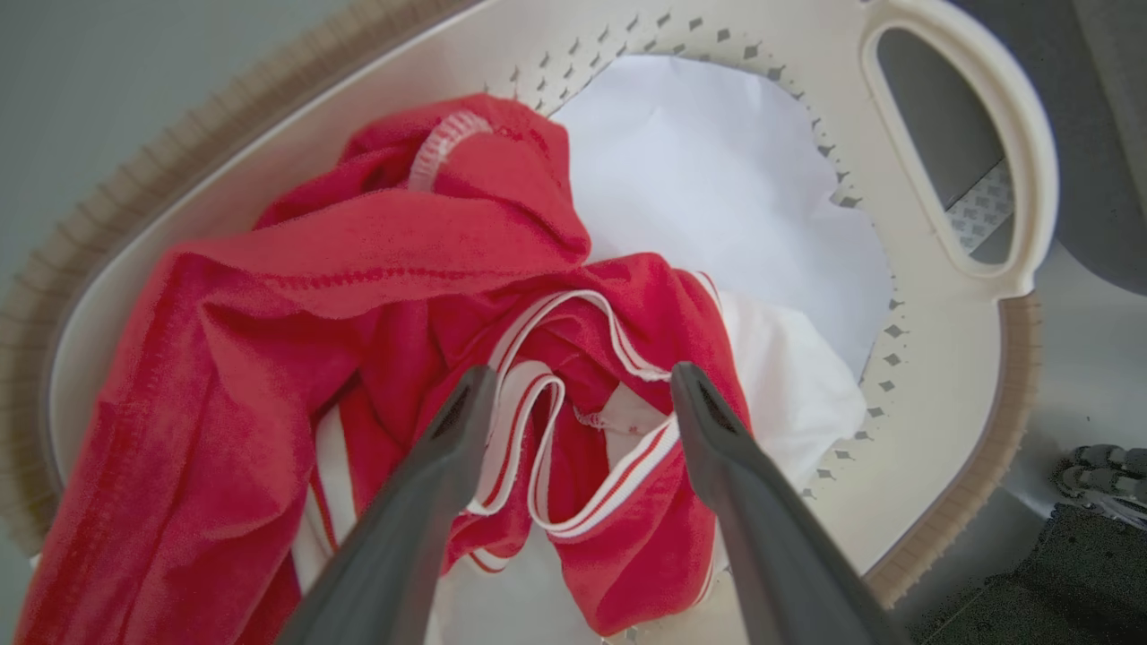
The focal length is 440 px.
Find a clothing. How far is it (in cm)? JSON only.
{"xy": [197, 458], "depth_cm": 12.5}
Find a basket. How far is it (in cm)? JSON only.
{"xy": [400, 55], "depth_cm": 12.8}
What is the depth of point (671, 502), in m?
0.157
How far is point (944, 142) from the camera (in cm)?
32.4
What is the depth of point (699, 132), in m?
0.208
